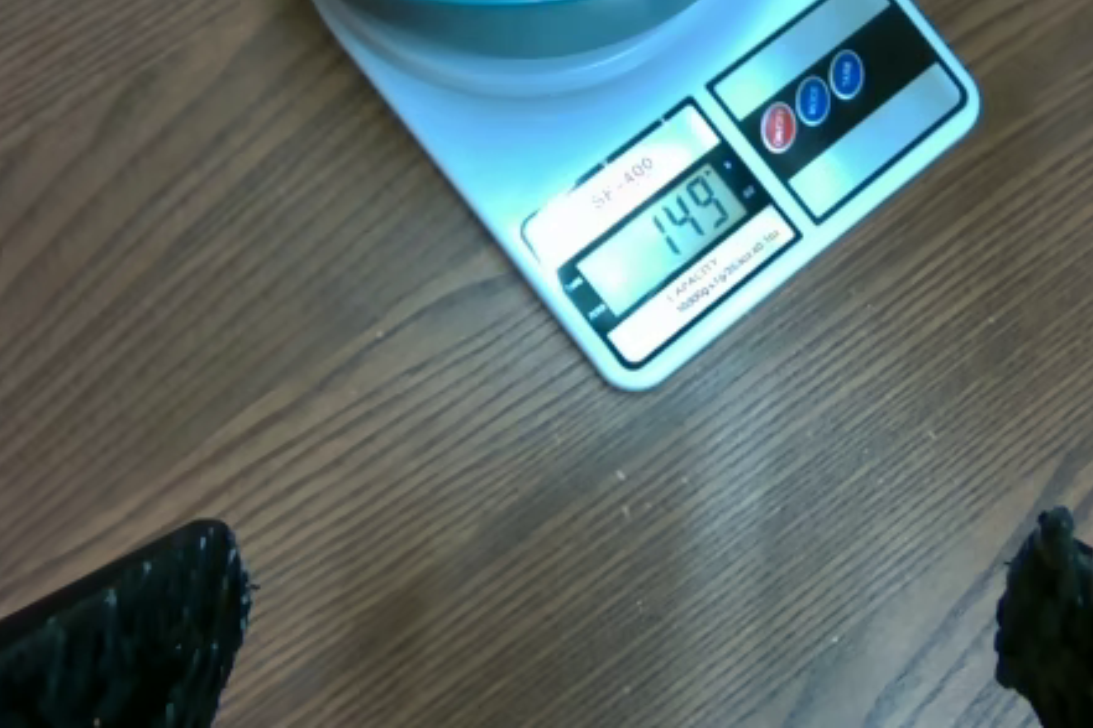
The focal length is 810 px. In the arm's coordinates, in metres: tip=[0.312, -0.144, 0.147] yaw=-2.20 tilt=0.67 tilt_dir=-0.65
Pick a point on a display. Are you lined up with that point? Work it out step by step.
Display: at (667, 234)
Spot straight below the gripper: (629, 505)
Offset right in the picture ≈ 0.011 m
Offset up in the picture ≈ 0.080 m
Picture right, in the arm's axes = (cos(yaw), sin(yaw)) = (cos(-2.20), sin(-2.20)) = (-0.589, -0.808)
Picture up, in the arm's axes = (-sin(yaw), cos(yaw)) = (0.808, -0.589)
Move = offset right × picture right + offset up × picture up = 0.011 × (-0.589, -0.808) + 0.080 × (0.808, -0.589) = (0.058, -0.056) m
Target = tip + move = (0.312, -0.144) + (0.058, -0.056) = (0.370, -0.200) m
Distance to move = √(0.058² + (-0.056)²) = 0.081 m
Lined up (within 0.02 m)? 0.081 ≥ 0.02, so no
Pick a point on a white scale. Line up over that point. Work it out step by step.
White scale: at (667, 162)
Spot straight below the gripper: (629, 505)
Offset right in the picture ≈ 0.010 m
Offset up in the picture ≈ 0.101 m
Picture right, in the arm's axes = (cos(yaw), sin(yaw)) = (cos(-2.20), sin(-2.20)) = (-0.589, -0.808)
Picture up, in the arm's axes = (-sin(yaw), cos(yaw)) = (0.808, -0.589)
Move = offset right × picture right + offset up × picture up = 0.010 × (-0.589, -0.808) + 0.101 × (0.808, -0.589) = (0.076, -0.068) m
Target = tip + move = (0.312, -0.144) + (0.076, -0.068) = (0.388, -0.212) m
Distance to move = √(0.076² + (-0.068)²) = 0.102 m
Lined up before the move (within 0.02 m)? 0.102 ≥ 0.02, so no
